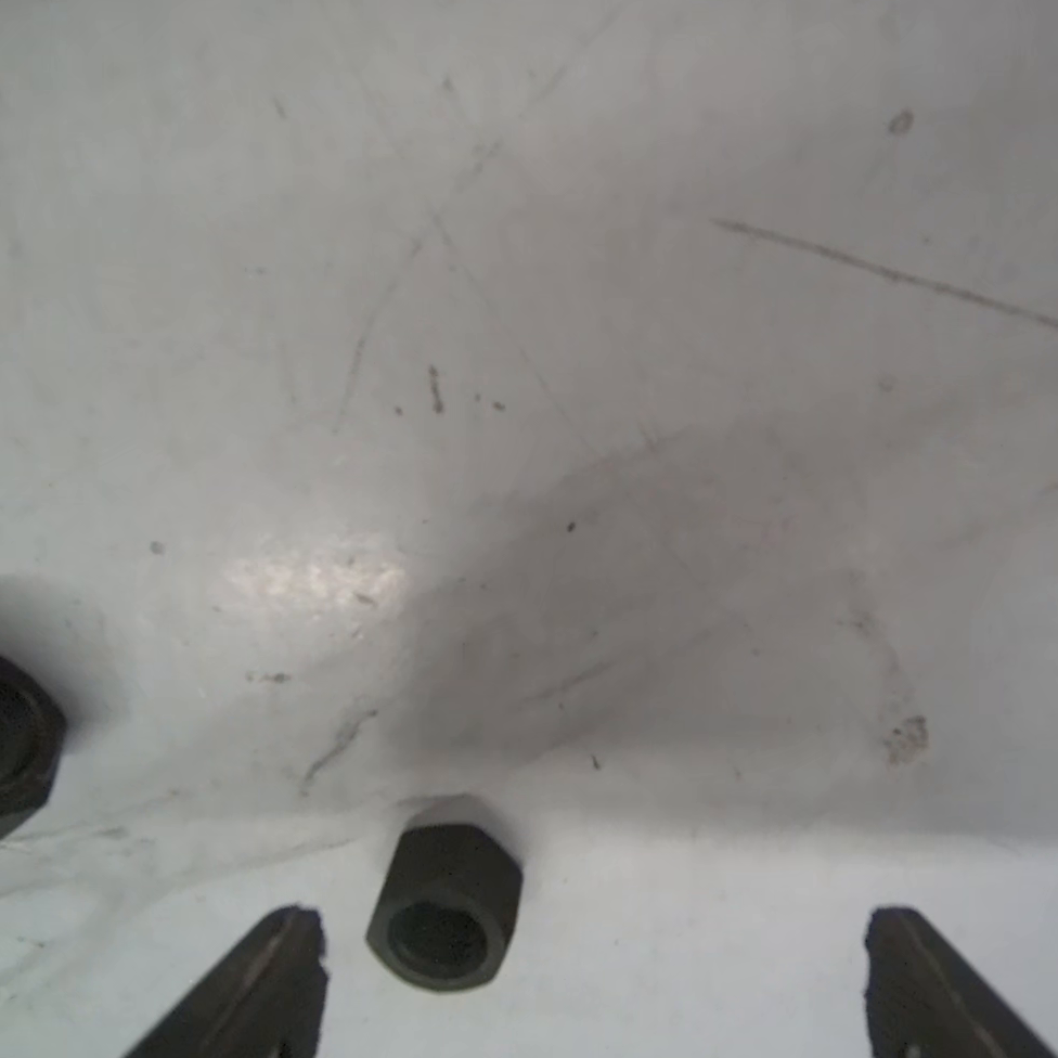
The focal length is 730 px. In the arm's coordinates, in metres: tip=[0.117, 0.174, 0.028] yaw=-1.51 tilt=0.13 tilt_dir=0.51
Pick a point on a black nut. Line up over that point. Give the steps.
Black nut: pixel (446, 898)
Where the gripper would land: (607, 835)
Error right in the picture ≈ -0.022 m
Error up in the picture ≈ -0.001 m
Picture right, in the arm's axes = (cos(yaw), sin(yaw)) = (cos(-1.51), sin(-1.51)) = (0.061, -0.998)
Picture up, in the arm's axes = (-sin(yaw), cos(yaw)) = (0.998, 0.061)
Move = error right × picture right + error up × picture up = -0.022 × (0.061, -0.998) + (-0.001) × (0.998, 0.061) = (-0.002, 0.022) m
New position = tip + move = (0.117, 0.174) + (-0.002, 0.022) = (0.115, 0.196) m
Distance to move = √((-0.002)² + 0.022²) = 0.022 m
Lined up already (within 0.02 m)? 0.022 ≥ 0.02, so no
